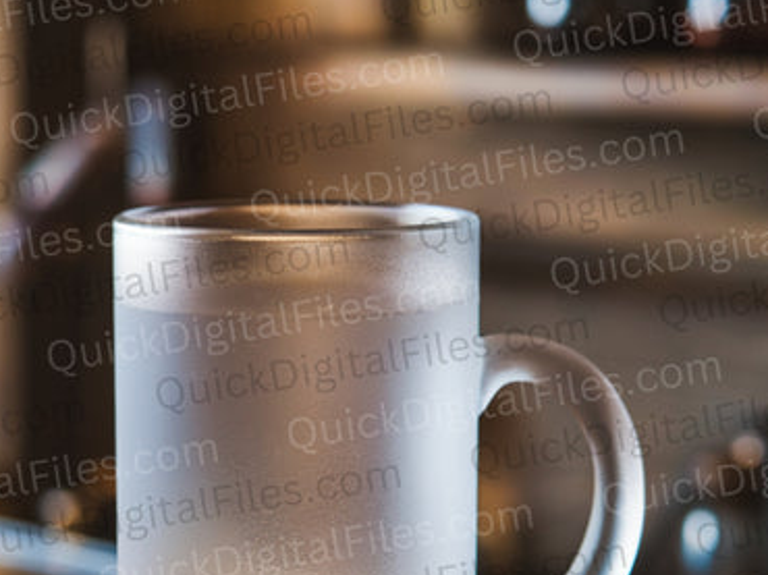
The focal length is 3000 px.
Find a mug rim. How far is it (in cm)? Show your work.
Location: (293, 218)
Edges: (115, 218), (476, 218)
Apparent size = 476 − 115 = 361 px
Actual size ≈ 8.5 cm
Distance = focal length × actual size ÷ apparent size = 3000 × 8.5 ÷ 361 = 70.6 cm
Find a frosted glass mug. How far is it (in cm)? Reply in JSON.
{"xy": [320, 534], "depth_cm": 66.4}
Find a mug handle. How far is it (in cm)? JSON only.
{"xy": [596, 546], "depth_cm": 68.1}
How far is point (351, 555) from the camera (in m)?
0.665
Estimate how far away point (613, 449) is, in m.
0.681
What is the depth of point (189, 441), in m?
0.669
